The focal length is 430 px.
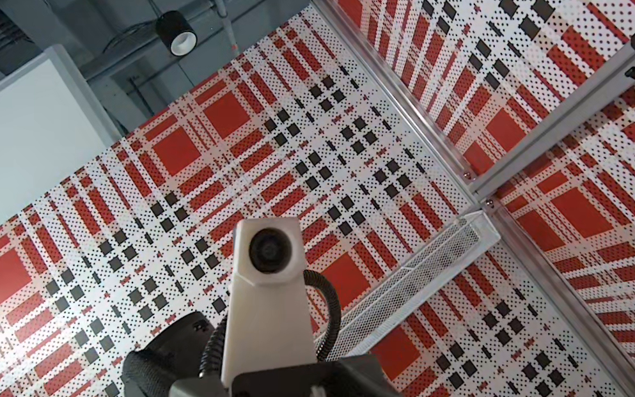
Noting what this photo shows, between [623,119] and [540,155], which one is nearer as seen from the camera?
[623,119]

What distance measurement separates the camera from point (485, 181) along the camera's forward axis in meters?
0.720

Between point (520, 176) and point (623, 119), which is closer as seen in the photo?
point (623, 119)

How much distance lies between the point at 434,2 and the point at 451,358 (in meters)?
0.539

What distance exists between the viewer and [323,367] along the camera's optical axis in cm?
19.5

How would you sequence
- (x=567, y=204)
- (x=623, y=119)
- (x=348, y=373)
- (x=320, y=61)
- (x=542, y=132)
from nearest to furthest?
(x=348, y=373), (x=623, y=119), (x=542, y=132), (x=567, y=204), (x=320, y=61)

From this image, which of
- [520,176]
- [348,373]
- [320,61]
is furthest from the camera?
[320,61]

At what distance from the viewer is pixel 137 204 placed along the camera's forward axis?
819 millimetres

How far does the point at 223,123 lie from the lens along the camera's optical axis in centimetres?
85.6

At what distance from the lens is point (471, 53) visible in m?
0.609

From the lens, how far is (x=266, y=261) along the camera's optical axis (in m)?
0.221

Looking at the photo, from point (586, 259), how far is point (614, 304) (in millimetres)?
83

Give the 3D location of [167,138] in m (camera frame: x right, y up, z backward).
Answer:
(-0.289, 0.108, -0.851)

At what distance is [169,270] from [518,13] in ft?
2.168

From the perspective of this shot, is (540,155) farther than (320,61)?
No

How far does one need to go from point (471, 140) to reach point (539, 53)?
244 millimetres

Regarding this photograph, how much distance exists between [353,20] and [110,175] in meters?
0.548

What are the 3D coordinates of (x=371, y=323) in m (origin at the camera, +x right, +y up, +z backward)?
(0.087, -0.186, -0.670)

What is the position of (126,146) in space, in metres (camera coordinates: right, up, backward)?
(-0.368, 0.094, -0.849)

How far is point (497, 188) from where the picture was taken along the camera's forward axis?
71.5 cm

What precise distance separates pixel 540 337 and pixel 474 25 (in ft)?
1.668

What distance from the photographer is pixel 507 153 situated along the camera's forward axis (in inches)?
24.15

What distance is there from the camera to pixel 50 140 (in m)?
0.896
